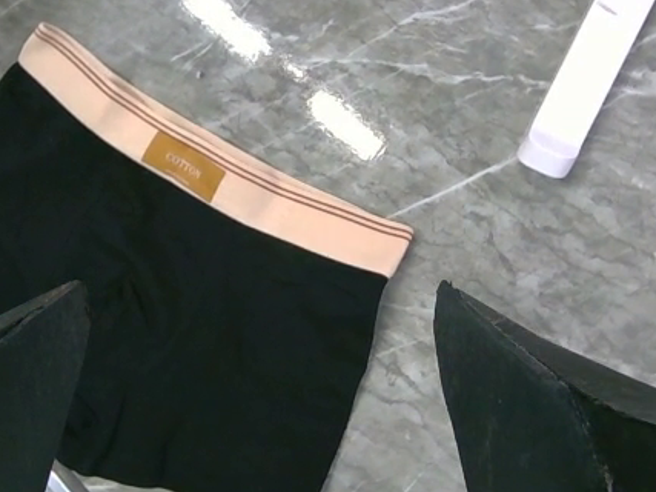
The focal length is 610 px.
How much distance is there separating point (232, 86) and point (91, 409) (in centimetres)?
23.1

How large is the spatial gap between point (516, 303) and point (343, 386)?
0.372 feet

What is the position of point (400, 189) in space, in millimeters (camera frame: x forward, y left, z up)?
(375, -44, 35)

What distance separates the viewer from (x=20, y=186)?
0.40 metres

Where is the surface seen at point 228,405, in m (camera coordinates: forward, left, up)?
(0.379, 0.063, -0.100)

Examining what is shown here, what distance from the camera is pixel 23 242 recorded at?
398mm

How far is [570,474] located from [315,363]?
295mm

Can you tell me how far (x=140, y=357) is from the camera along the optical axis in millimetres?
385

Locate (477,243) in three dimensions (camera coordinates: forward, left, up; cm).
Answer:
(36.8, -8.8, 0.2)

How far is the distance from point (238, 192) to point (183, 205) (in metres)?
0.04

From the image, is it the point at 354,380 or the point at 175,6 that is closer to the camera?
the point at 354,380

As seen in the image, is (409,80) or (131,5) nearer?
(409,80)

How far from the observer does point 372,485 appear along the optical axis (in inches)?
14.65

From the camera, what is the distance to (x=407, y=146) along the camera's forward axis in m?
0.38

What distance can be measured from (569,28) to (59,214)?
34.4 centimetres

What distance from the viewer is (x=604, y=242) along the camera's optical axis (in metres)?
0.36

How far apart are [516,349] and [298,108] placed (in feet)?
1.00

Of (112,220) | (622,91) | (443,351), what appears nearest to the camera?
(443,351)

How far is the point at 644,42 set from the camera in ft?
1.18

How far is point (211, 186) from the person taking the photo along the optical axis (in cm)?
38.0

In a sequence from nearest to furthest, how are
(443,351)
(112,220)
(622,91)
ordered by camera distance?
(443,351), (622,91), (112,220)

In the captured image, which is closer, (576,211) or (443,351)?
(443,351)

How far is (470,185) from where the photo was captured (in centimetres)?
37.0
